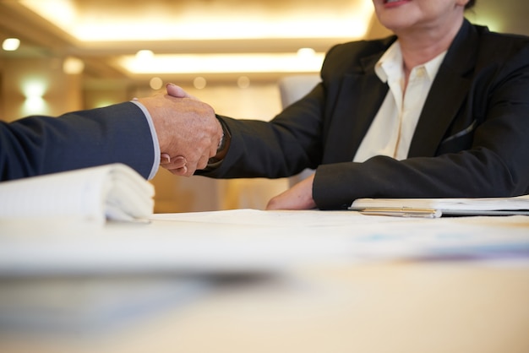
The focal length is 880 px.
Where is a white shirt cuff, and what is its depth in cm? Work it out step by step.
Location: (154, 139)
Opposite edges: (142, 104), (154, 176)
Span in the image = √((154 − 142)² + (176 − 104)²) = 73 px
Actual span ≈ 9.1 cm
Depth = focal length × actual span ÷ span in the image = 880 × 9.1 ÷ 73 = 109.7 cm
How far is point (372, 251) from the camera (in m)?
0.797
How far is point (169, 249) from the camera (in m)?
0.767
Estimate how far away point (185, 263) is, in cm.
76.2
